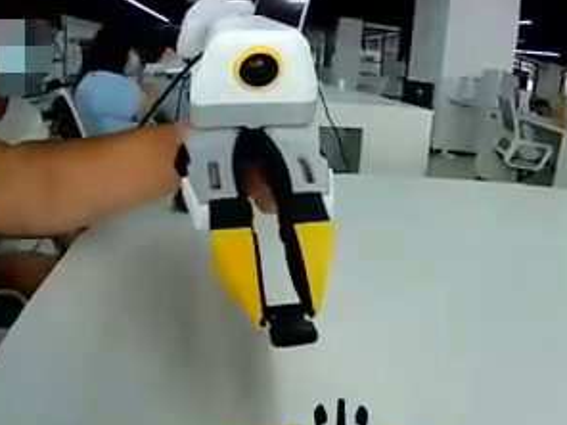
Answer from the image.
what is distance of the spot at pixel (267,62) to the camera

I'd say 22.1 centimetres.

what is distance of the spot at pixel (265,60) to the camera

I'd say 22.1 centimetres.

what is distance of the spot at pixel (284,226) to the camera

I'd say 21.8 centimetres.

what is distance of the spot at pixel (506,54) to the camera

I'd say 412.8 centimetres.

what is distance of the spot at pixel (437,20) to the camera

I'd say 425.4 centimetres.

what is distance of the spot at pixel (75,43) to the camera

I'd say 533.1 centimetres.

